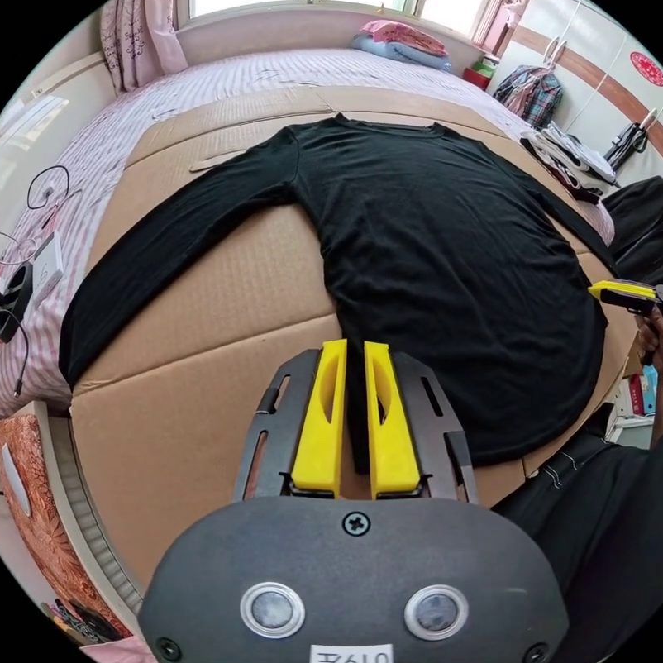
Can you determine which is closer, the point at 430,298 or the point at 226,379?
the point at 226,379

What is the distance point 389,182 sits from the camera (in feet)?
1.11

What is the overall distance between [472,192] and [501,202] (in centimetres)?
7.5

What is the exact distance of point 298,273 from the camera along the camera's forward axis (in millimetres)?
273

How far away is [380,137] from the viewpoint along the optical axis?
402 mm

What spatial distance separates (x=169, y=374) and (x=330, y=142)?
483 mm

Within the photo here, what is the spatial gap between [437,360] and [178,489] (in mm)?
327

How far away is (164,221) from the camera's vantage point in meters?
0.30

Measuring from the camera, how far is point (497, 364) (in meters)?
0.25

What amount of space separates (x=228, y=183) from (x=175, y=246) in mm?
143

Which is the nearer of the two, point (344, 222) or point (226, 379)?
point (226, 379)

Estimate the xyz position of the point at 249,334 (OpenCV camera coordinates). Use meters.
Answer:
(-0.090, 0.002, 0.246)

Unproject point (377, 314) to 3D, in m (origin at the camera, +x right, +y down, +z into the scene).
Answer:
(0.050, -0.019, 0.253)

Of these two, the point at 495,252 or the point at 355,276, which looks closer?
the point at 355,276

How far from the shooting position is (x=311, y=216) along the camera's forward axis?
0.29 m

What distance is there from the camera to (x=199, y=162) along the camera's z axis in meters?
0.36

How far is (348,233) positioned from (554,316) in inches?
14.26

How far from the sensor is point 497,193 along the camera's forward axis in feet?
1.22

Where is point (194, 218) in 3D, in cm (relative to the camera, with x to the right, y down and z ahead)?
(-20.8, -17.1, 29.8)

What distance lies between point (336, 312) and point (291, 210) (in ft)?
0.56

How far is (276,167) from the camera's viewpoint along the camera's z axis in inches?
13.51
